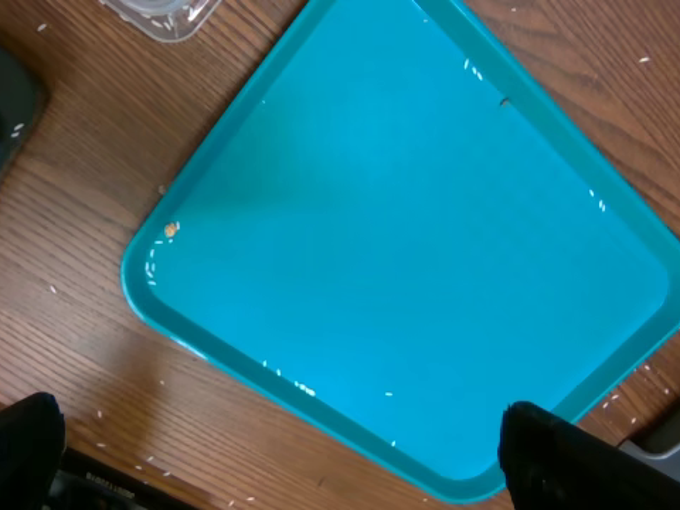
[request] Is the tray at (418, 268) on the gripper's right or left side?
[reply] Right, that's it.
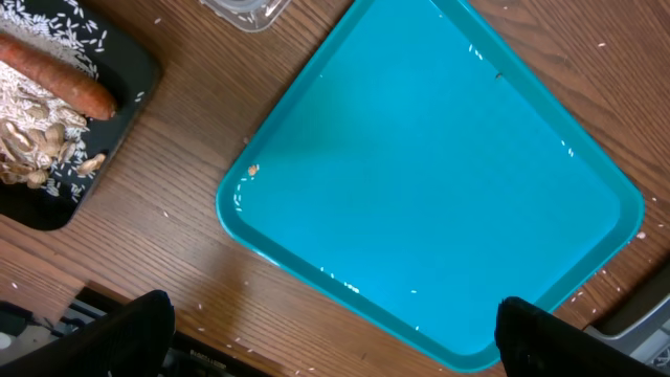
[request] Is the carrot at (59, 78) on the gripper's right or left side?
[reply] Left, that's it.
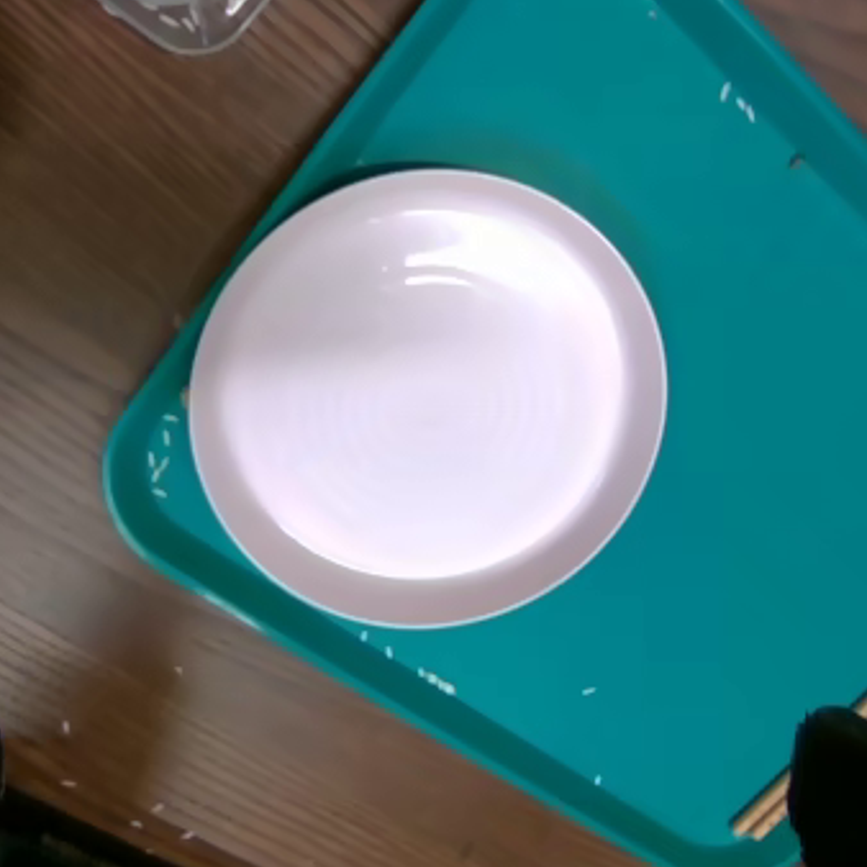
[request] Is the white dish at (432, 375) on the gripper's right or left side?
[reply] Right, that's it.
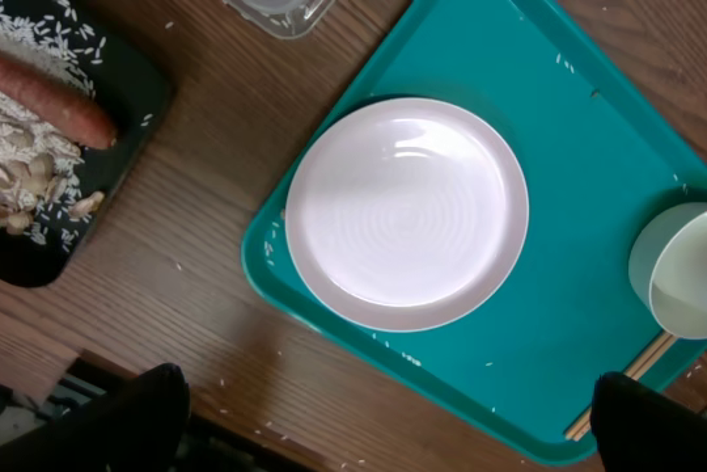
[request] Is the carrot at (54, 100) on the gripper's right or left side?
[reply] Left, that's it.
